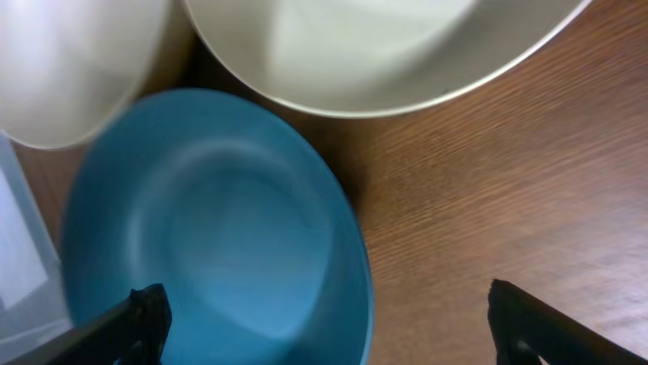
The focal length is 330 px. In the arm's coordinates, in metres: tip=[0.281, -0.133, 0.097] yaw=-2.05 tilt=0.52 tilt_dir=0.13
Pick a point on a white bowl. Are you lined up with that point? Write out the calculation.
White bowl: at (347, 59)
Where the gripper would land: (377, 239)
Error right in the image ≈ -0.018 m
Error up in the image ≈ 0.107 m
Image right, in the arm's axes = (cos(yaw), sin(yaw)) = (cos(-2.05), sin(-2.05)) = (-0.461, -0.887)
Image up, in the arm's axes = (-sin(yaw), cos(yaw)) = (0.887, -0.461)
Move = error right × image right + error up × image up = -0.018 × (-0.461, -0.887) + 0.107 × (0.887, -0.461) = (0.103, -0.033) m
Goal = tip + move = (0.281, -0.133) + (0.103, -0.033) = (0.384, -0.166) m
Length of the move = √(0.103² + (-0.033)²) = 0.108 m
Lined up (within 0.02 m)? 0.108 ≥ 0.02, so no
